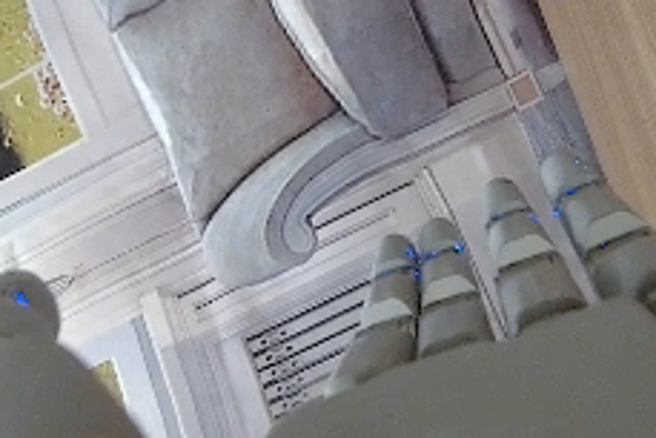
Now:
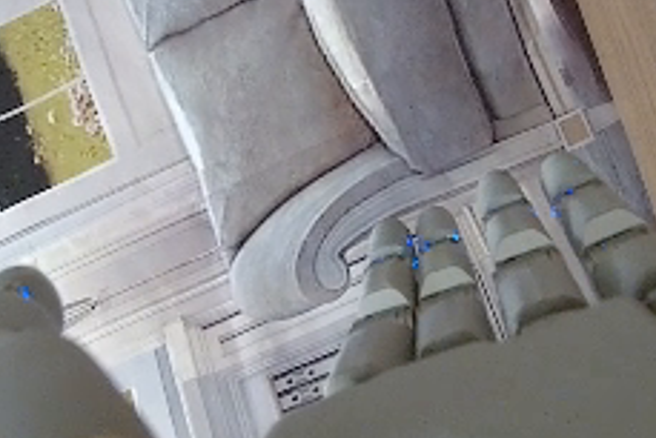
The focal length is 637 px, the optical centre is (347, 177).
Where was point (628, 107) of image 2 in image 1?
[574, 68]
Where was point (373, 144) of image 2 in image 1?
[335, 113]
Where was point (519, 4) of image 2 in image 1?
out of view
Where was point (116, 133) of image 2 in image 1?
[83, 113]
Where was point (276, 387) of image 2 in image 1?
[250, 348]
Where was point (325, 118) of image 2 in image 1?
[287, 90]
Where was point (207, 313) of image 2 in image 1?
[182, 282]
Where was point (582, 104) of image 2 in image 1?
[532, 65]
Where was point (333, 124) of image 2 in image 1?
[295, 95]
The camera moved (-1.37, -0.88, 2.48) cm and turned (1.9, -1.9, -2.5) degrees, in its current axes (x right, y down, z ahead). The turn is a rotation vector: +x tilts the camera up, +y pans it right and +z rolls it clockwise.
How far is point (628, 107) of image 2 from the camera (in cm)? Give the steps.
Match in image 1: (574, 68)
Lens distortion: small, but non-square pixels can throw off triangulation
Estimated depth ~ 51.3 cm
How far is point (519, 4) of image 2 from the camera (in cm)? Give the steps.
Match in image 1: out of view, so can't triangulate
Estimated depth ~ 57.4 cm
